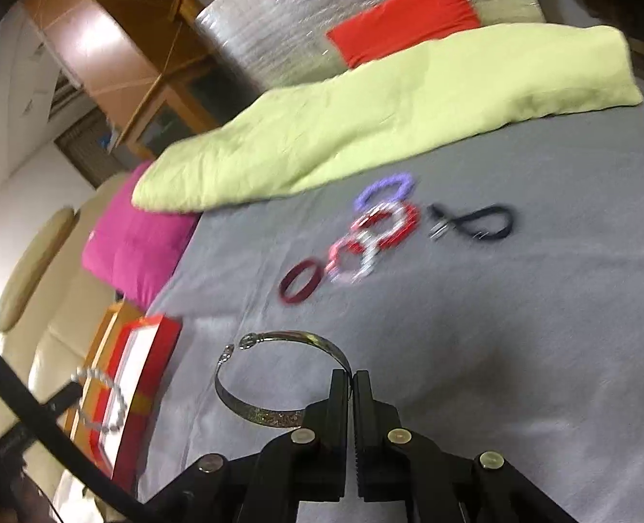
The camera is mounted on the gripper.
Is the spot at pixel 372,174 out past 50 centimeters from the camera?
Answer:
no
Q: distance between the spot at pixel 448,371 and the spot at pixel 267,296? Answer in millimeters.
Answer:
201 millimeters
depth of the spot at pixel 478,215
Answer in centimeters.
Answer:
20.0 centimeters
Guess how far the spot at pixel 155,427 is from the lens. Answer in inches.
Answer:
10.7 inches
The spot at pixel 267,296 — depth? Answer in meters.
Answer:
0.299 meters
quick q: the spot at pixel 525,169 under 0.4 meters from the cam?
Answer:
yes
